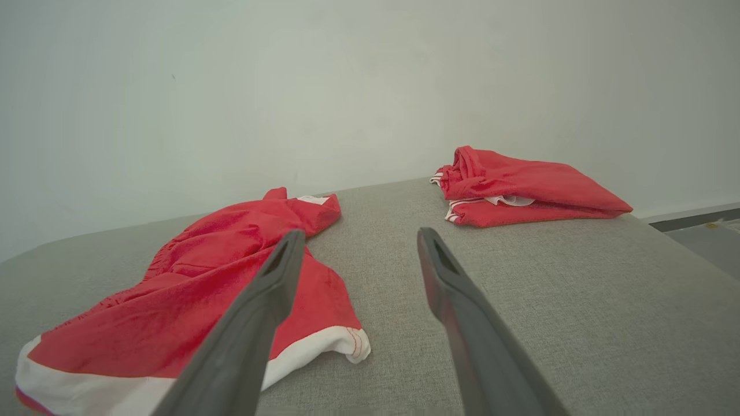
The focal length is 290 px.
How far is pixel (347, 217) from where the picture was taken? 39.9 cm
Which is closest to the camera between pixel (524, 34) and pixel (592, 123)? Pixel (524, 34)
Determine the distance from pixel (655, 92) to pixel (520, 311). 73.8 cm
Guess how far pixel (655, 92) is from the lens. 61.4 cm
